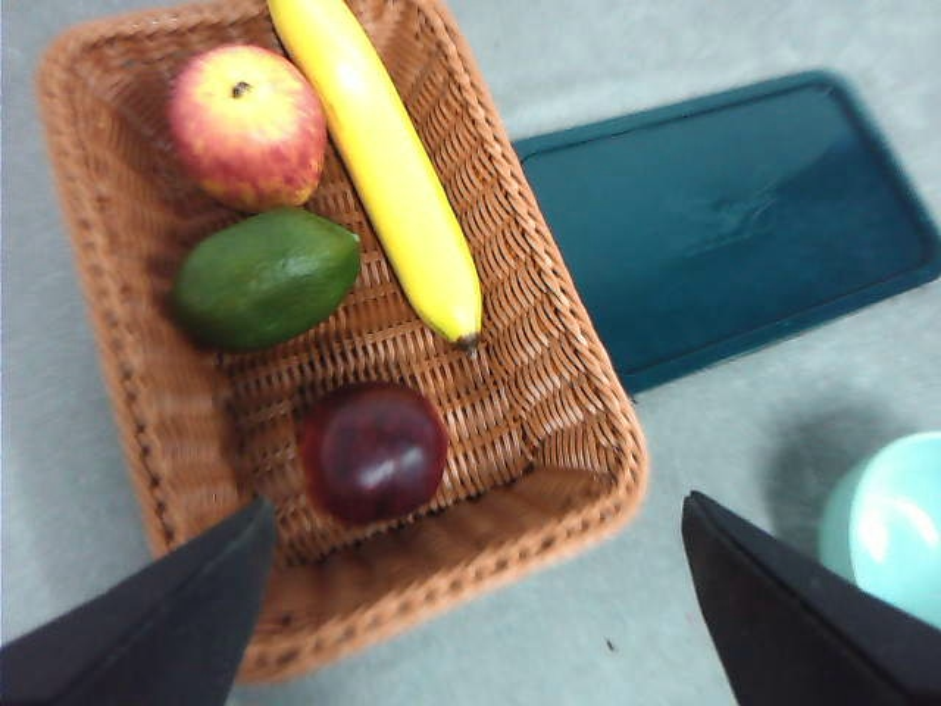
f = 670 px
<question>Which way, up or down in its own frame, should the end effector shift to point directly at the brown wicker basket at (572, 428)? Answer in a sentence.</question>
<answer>Shift down.</answer>
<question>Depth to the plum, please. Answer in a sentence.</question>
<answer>The plum sits about 26.1 centimetres away.</answer>
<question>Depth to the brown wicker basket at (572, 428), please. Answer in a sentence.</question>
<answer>The brown wicker basket sits about 30.9 centimetres away.</answer>
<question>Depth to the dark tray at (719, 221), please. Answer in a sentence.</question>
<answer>The dark tray sits about 40.7 centimetres away.</answer>
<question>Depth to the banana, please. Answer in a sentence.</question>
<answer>The banana sits about 31.8 centimetres away.</answer>
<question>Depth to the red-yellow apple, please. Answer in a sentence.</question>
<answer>The red-yellow apple sits about 28.5 centimetres away.</answer>
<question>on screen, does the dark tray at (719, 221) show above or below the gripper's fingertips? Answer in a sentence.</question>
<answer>The dark tray at (719, 221) appears above the gripper's fingertips in the photo.</answer>
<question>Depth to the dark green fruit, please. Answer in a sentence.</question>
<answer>The dark green fruit sits about 28.2 centimetres away.</answer>
